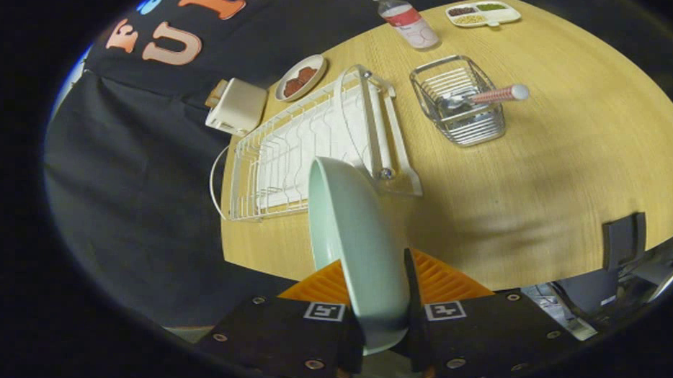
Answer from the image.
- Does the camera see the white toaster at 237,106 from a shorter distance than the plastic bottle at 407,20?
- nope
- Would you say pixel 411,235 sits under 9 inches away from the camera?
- nope
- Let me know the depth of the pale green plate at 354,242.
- roughly 9.9 centimeters
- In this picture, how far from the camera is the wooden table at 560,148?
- roughly 17.6 centimeters
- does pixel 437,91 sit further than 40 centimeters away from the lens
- nope
